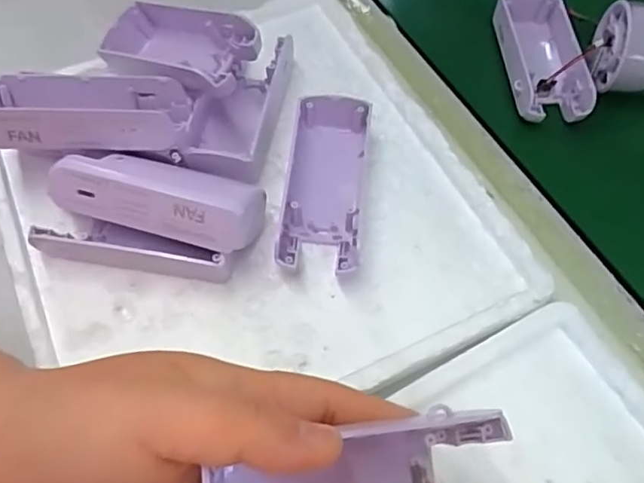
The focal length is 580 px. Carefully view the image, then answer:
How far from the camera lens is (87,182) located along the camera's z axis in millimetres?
294

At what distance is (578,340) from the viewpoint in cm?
28.7

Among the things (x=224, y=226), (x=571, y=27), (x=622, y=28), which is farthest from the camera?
(x=571, y=27)

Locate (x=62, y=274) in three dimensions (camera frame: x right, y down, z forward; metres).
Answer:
(-0.141, 0.018, 0.315)

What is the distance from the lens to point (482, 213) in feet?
1.08

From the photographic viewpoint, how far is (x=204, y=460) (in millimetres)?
167

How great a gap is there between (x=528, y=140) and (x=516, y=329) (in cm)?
16.9

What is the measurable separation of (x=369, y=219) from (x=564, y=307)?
11.0 centimetres

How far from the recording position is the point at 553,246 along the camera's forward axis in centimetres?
34.3

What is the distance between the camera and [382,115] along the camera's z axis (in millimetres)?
378

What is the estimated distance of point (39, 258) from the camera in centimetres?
31.8

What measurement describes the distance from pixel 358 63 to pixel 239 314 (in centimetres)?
18.7

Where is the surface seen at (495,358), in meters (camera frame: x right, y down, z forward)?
(0.082, 0.055, 0.279)

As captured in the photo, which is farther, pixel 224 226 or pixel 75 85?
pixel 75 85

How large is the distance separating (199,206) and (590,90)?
0.27 m

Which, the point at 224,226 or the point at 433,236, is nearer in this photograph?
the point at 224,226

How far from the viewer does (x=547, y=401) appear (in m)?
0.28

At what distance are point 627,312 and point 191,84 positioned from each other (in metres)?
0.27

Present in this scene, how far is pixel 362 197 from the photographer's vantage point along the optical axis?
1.101 feet

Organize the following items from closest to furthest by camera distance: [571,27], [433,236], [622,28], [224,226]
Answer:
[224,226], [433,236], [622,28], [571,27]

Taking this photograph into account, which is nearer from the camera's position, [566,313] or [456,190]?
[566,313]

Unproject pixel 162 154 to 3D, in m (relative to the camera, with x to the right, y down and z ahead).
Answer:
(-0.088, -0.048, 0.320)

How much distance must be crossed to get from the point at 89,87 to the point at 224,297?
142 mm
